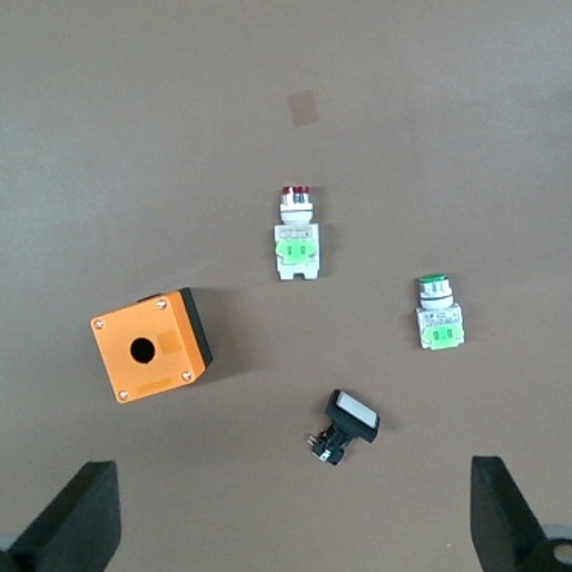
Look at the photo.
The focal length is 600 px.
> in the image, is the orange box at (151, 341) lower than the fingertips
No.
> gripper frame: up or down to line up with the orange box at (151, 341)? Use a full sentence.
In the tool frame, the vertical direction toward the orange box at (151, 341) is down.
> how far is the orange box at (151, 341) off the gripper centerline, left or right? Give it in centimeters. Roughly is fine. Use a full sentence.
The left/right gap between the gripper fingers and the orange box at (151, 341) measures 14 cm left.
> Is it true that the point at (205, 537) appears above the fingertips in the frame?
No.
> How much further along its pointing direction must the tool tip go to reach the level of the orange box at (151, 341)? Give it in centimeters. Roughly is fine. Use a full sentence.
The forward distance from the fingertips along the approach axis to the orange box at (151, 341) is 33 cm.
